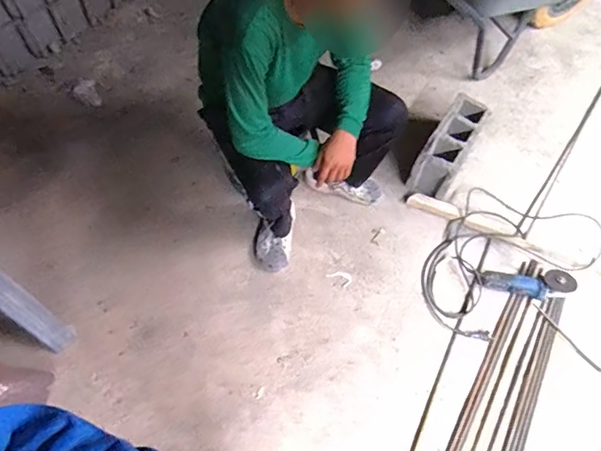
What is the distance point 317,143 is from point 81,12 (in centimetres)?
136.4

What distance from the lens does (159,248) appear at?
1558 millimetres

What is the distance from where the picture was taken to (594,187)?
1.74 m

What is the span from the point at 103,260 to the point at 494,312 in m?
1.29

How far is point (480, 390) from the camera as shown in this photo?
139.2 centimetres

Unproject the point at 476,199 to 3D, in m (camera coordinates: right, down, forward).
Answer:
(0.626, -0.091, 1.656)

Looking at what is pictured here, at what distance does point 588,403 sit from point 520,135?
1039mm

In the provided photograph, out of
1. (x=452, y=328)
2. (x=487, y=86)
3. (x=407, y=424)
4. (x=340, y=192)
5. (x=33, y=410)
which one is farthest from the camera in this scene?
(x=487, y=86)

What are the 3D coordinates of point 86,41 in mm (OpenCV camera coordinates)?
(-887, -763, 1926)

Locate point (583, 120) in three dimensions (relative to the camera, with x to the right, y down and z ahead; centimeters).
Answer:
(118.0, -43.8, 193.7)

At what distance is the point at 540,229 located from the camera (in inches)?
64.87

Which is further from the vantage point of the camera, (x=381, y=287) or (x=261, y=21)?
(x=381, y=287)

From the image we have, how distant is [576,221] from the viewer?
1.65 meters

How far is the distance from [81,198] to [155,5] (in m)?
1.03

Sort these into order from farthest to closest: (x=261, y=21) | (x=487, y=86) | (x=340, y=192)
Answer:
1. (x=487, y=86)
2. (x=340, y=192)
3. (x=261, y=21)

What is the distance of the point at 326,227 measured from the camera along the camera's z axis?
1.63m

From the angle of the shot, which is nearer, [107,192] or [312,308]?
[312,308]

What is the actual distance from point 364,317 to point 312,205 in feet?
1.44

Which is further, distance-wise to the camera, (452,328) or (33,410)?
(452,328)

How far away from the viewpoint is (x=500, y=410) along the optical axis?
1.37 m

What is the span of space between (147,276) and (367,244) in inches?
29.11

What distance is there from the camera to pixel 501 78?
2.05 m

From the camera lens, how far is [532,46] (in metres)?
2.16
